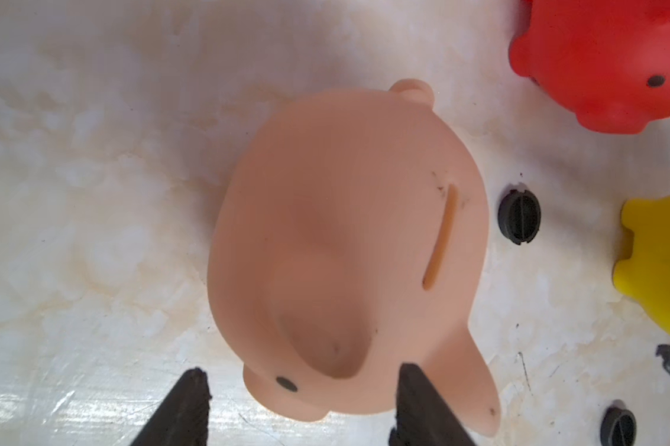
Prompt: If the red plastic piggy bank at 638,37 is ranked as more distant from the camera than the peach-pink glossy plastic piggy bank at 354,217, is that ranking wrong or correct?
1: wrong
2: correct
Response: 2

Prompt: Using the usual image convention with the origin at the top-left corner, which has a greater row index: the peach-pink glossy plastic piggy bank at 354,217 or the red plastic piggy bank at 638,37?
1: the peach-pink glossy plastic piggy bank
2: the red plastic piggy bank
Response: 1

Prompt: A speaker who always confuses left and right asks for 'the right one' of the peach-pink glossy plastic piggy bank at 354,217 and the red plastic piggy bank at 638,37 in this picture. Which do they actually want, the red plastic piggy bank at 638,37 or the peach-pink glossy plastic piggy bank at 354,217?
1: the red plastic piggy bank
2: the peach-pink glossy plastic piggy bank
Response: 2

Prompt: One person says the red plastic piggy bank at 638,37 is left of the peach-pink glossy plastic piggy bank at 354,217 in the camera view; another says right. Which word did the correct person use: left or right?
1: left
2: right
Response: 2

